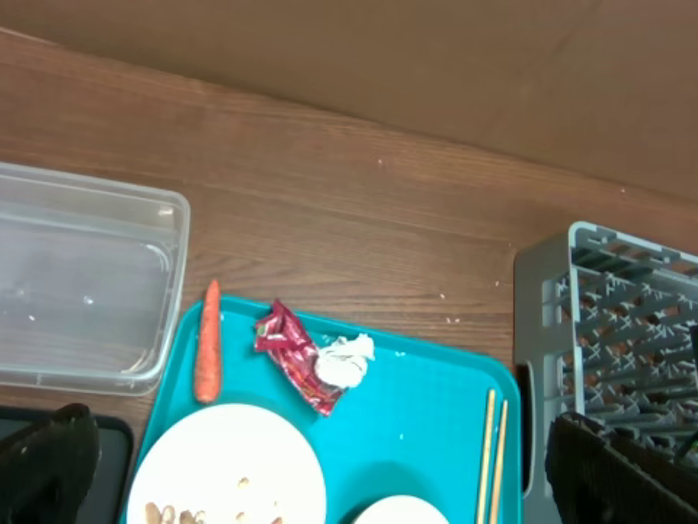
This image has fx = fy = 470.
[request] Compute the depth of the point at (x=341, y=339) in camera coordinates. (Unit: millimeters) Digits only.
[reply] 540
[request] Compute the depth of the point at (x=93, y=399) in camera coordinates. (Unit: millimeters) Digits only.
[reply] 458
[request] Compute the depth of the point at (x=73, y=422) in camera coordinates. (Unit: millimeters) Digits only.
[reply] 84
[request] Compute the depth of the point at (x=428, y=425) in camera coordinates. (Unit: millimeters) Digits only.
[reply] 549
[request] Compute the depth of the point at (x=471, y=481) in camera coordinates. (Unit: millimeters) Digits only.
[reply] 539
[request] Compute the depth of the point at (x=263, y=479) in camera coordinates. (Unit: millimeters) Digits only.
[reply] 470
